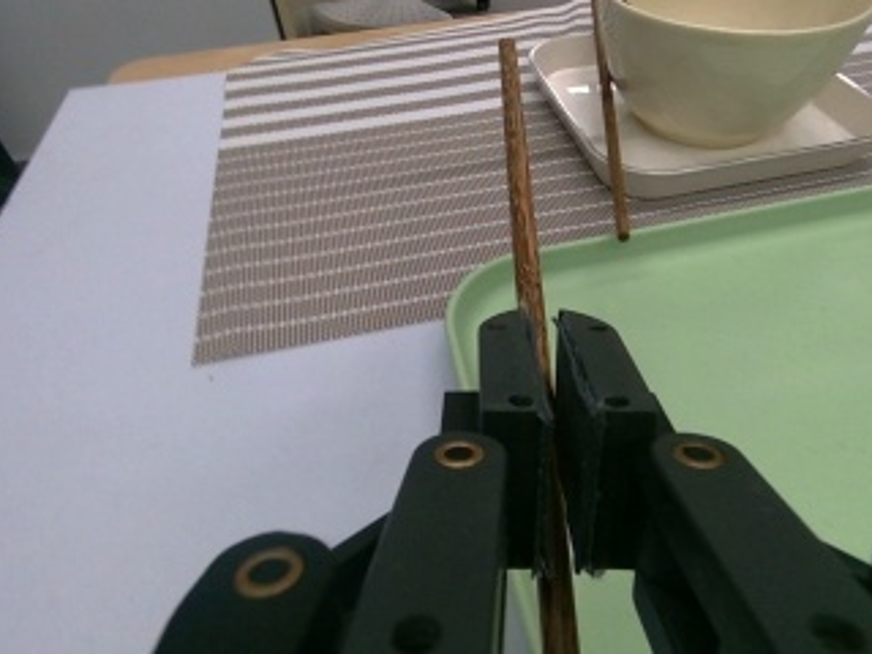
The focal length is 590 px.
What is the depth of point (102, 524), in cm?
17.2
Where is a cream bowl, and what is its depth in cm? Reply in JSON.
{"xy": [723, 64], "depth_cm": 23.8}
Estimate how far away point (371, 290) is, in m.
0.234
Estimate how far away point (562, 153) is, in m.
0.297
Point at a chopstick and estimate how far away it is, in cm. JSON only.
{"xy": [554, 579], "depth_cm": 8.8}
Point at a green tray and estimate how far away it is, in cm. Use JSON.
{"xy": [835, 320], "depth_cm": 21.2}
